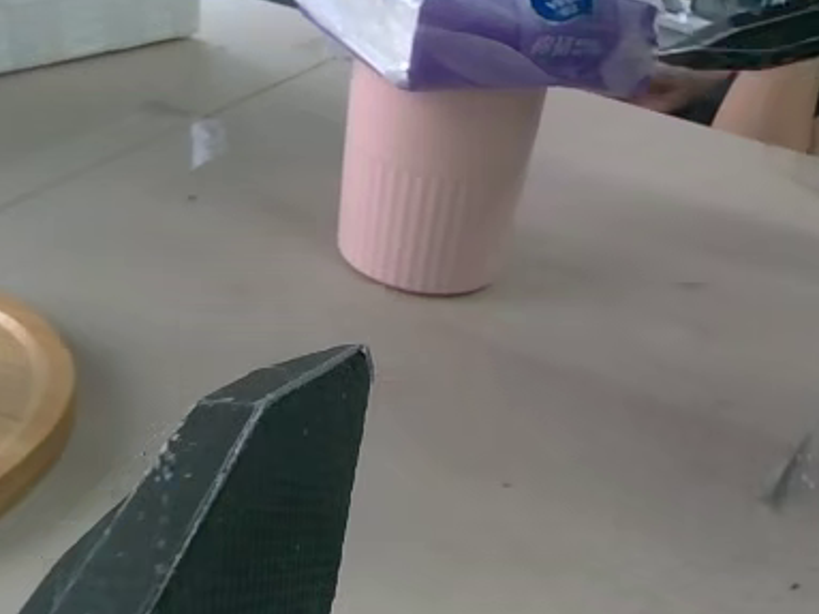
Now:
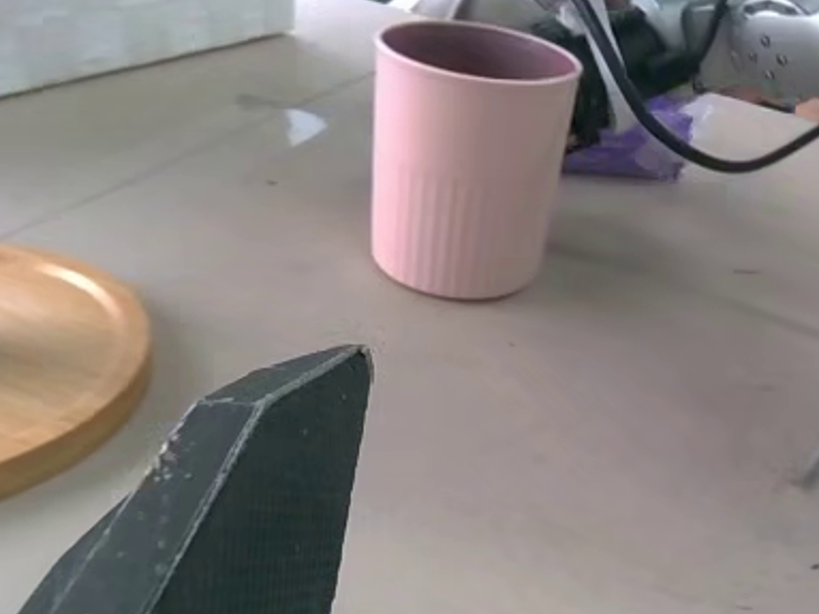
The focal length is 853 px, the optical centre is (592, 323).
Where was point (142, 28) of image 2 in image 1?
[32, 28]
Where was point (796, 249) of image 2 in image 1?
[734, 262]
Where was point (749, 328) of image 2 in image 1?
[700, 344]
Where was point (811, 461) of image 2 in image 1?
[776, 478]
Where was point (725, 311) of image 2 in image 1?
[675, 327]
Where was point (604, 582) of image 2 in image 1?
out of view
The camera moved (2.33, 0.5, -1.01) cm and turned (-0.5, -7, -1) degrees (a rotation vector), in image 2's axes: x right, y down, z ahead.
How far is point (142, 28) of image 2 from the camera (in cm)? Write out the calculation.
In image 1: (32, 28)
Lens distortion: too large to triangulate
Depth by eye ≈ 52.6 cm
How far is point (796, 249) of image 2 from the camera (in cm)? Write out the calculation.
In image 1: (734, 262)
Lens distortion: small
Without the rotation = (734, 262) rotated by (0.5, 7, 1) degrees = (845, 256)
Parallax in x = 845 - 796 = 49 px
Pixels from centre = 845 - 592 = 253 px
Depth = (focal length × move right - pixels from centre × move ahead) / parallax = (853 × 2.33 - 253 × (-1.01)) / 49 = (1987.49 - (-255.53)) / 49 = 2243.02 / 49 = 45.8 cm
